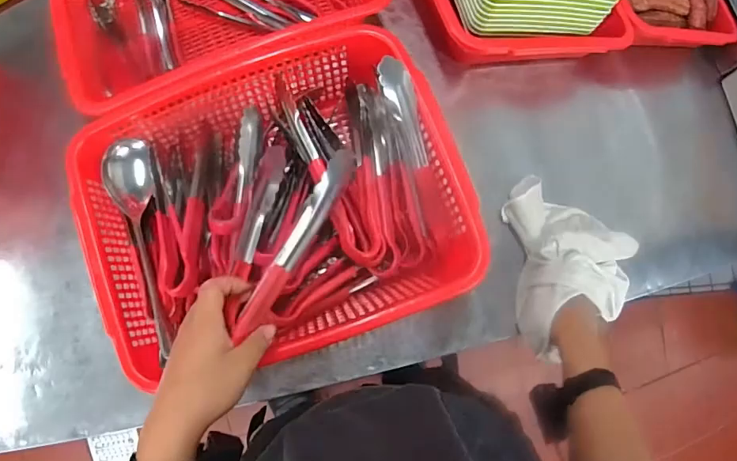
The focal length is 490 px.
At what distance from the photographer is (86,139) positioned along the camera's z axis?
514mm

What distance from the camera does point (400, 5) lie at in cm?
71.9

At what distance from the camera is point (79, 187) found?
1.635 feet

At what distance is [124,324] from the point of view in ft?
1.58

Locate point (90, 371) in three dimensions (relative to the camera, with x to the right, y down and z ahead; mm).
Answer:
(-385, 189, 576)

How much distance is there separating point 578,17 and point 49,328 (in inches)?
34.52

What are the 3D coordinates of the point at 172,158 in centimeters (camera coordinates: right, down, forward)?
(-23.3, -9.4, 55.3)

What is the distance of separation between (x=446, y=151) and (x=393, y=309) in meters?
0.19

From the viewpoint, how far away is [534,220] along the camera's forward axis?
0.64 m

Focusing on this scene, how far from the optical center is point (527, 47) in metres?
0.61

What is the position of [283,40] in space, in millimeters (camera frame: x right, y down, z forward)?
(-96, -244, 578)

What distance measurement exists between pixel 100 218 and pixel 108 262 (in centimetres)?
5.8

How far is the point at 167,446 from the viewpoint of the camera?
1.060ft

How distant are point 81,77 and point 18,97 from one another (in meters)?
0.27

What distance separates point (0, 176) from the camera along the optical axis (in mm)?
616

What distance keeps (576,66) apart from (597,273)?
321mm

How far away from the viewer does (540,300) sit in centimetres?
58.9
